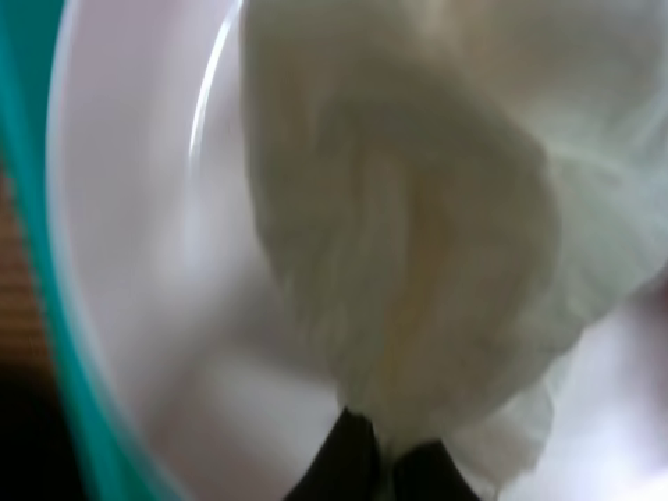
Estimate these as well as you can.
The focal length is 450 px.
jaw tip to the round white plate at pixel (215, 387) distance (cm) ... 4
